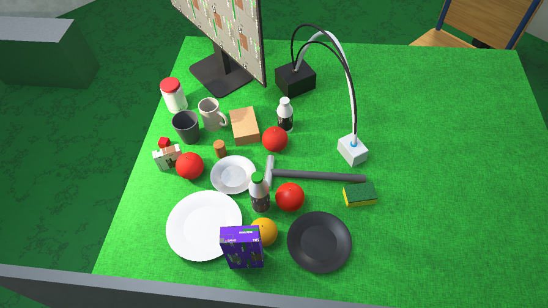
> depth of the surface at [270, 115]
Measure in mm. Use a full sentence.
In this image, the depth of the surface at [270, 115] is roughly 1270 millimeters.
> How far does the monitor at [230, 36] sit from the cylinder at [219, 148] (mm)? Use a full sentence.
Measured in 3D, the distance from the cylinder at [219, 148] to the monitor at [230, 36] is 348 millimeters.
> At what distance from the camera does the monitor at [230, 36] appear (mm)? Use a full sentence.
The distance between the lens and the monitor at [230, 36] is 1138 millimeters.
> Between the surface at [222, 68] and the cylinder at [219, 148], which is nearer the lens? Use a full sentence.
The cylinder at [219, 148] and the surface at [222, 68] differ in depth, and the closer of them is the cylinder at [219, 148].
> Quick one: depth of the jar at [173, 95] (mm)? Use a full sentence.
The distance from the camera to the jar at [173, 95] is 1211 millimeters.
